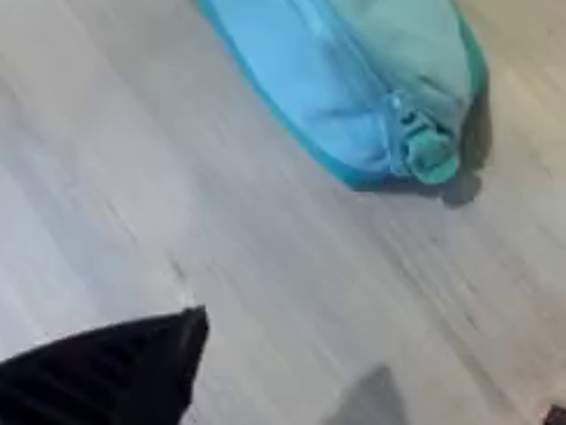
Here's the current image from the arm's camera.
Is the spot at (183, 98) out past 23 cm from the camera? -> yes
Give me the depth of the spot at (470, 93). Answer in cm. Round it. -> ~31 cm
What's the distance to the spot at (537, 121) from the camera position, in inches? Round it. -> ~14 in
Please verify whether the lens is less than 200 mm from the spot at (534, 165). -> no
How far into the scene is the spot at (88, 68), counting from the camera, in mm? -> ~411 mm
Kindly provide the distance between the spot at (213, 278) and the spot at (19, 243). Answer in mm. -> ~96 mm
